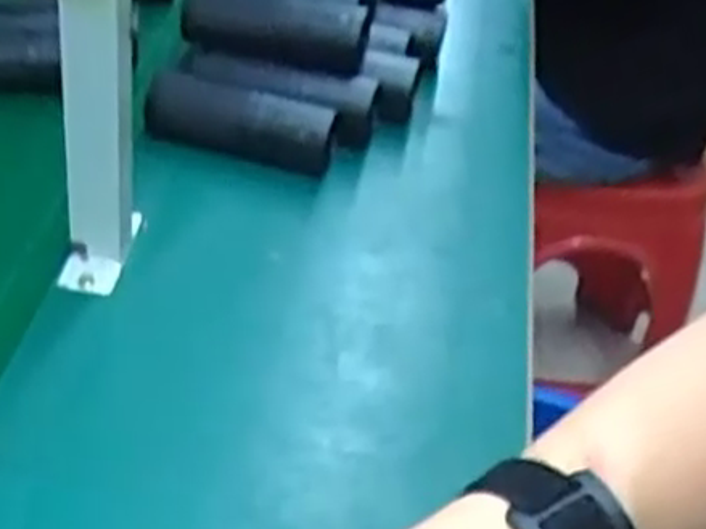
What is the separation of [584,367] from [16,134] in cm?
118.5

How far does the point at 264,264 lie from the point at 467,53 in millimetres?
441

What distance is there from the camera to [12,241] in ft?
3.911

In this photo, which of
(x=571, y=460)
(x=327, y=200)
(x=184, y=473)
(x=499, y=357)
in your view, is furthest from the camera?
(x=327, y=200)

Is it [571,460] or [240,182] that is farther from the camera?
[240,182]

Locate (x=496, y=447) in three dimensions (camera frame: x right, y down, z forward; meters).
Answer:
(0.093, 0.120, 0.733)

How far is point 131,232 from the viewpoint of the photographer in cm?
83.9

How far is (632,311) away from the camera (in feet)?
6.769

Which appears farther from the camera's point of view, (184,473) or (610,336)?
(610,336)

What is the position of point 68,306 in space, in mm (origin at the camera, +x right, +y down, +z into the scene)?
(-208, 31, 803)

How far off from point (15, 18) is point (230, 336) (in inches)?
18.82

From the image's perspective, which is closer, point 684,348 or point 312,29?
point 684,348

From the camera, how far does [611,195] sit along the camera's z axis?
1503 mm

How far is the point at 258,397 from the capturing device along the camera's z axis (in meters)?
0.742

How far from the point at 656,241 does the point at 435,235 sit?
0.802m

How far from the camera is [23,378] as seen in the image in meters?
0.731

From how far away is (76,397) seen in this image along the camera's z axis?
73.5cm

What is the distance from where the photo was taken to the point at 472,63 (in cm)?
119.7

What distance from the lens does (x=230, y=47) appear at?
0.990 metres

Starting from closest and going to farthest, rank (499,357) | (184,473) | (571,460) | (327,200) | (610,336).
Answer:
(571,460) → (184,473) → (499,357) → (327,200) → (610,336)

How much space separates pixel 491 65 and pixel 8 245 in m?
0.563

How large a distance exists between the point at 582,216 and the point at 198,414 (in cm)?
92.3

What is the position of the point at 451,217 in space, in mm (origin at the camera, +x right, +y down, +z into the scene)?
(82, -39, 946)
